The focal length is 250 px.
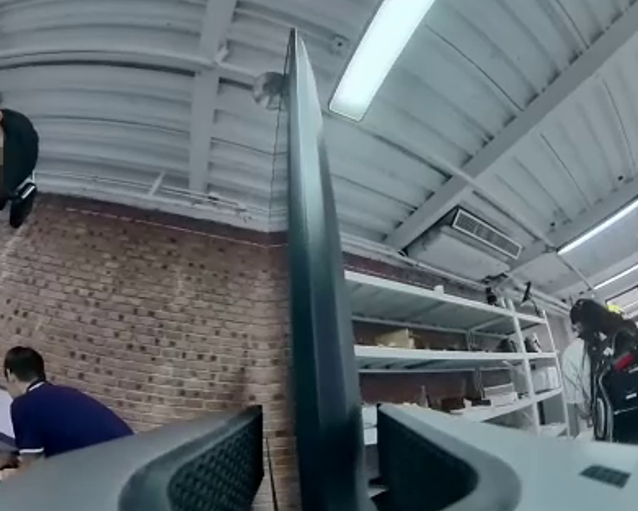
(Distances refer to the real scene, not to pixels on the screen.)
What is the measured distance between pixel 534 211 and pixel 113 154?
4.163 m

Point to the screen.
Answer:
[305,283]

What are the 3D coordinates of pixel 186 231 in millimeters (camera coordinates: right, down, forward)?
(-1031, -210, 1806)

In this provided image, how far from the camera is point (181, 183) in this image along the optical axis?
2047 mm

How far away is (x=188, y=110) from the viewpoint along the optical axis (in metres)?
1.515

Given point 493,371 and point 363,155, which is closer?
point 363,155

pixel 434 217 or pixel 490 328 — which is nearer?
pixel 434 217

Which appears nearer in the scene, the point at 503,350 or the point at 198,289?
the point at 198,289

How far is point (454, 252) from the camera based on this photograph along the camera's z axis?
93.37 inches

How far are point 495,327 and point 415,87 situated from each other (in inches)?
97.51

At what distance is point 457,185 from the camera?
1921 millimetres

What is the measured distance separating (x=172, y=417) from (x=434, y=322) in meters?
2.215

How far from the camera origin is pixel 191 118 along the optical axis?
1388mm

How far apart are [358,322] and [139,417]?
168.5 cm

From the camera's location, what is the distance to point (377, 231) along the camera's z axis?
2.652 m

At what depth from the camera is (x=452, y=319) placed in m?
2.010

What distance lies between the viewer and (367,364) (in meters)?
1.650

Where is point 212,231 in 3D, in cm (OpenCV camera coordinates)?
(-84.8, -20.9, 189.7)
